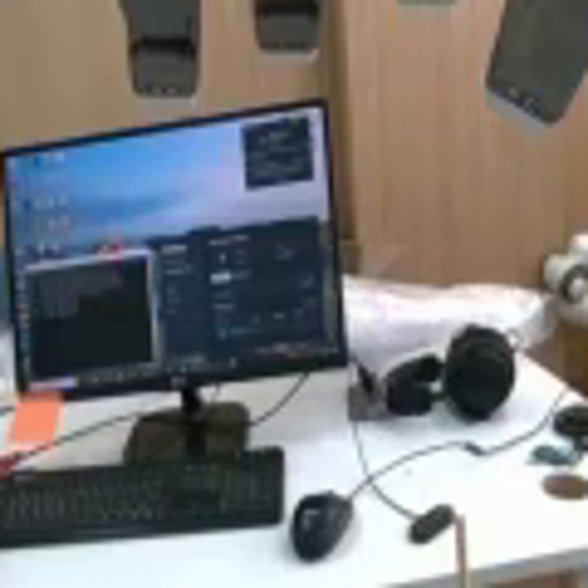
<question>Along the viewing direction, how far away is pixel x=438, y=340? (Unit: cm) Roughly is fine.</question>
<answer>121 centimeters.</answer>
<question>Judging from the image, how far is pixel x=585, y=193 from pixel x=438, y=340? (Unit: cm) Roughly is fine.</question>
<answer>200 centimeters.</answer>
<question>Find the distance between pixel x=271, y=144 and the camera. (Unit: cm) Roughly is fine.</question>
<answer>108 centimeters.</answer>
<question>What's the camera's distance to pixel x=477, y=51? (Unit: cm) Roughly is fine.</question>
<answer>271 centimeters.</answer>
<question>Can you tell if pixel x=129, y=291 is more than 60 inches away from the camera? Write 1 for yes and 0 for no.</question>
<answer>0</answer>
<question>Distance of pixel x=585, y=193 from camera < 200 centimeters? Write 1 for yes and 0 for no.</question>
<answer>0</answer>
